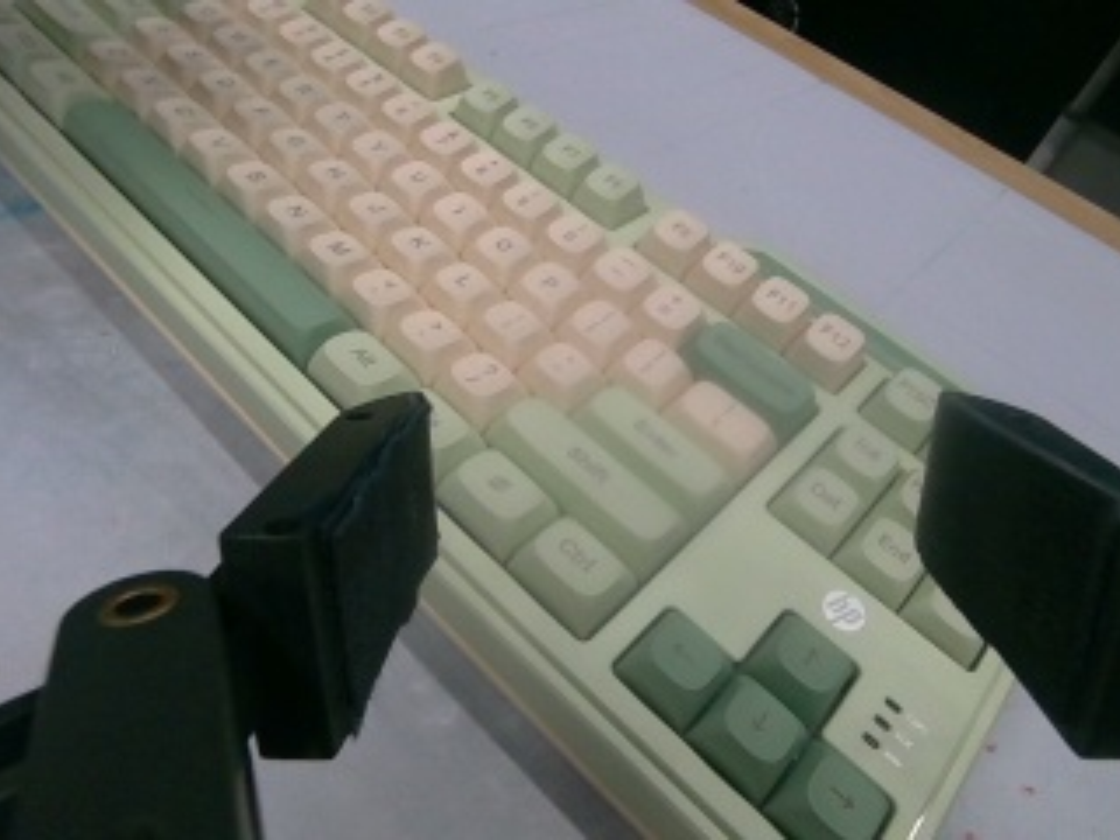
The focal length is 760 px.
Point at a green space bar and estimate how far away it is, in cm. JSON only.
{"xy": [257, 274], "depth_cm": 19.0}
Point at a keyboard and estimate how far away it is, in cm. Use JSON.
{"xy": [365, 229], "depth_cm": 21.1}
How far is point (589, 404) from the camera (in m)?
0.185
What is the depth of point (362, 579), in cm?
7.5
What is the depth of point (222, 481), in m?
0.182
